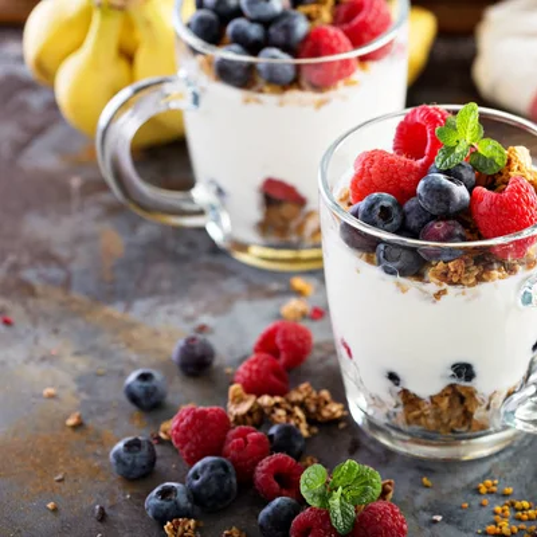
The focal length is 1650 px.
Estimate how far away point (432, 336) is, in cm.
49.6
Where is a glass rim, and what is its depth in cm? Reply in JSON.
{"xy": [463, 245], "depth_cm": 47.4}
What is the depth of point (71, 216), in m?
0.652
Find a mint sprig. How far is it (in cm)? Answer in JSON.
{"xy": [467, 140], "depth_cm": 48.6}
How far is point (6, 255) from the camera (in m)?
0.626
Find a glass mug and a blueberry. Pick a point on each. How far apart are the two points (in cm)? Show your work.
Glass mug: at (470, 324), depth ~ 49.3 cm
Blueberry: at (212, 483), depth ~ 50.7 cm
Difference across the image ~ 9.3 cm
Depth difference = 50.7 - 49.3 = 1.4 cm
Distance = sqrt(difference across the image**2 + depth difference**2) = sqrt(9.3**2 + 1.4**2) = 9.4 cm
